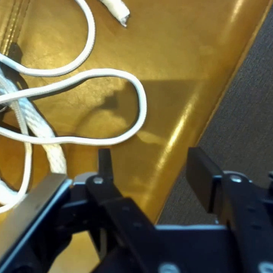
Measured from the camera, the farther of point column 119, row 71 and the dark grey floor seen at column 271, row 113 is the dark grey floor seen at column 271, row 113.
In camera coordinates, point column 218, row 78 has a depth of 30 centimetres.
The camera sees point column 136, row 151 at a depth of 30 centimetres.
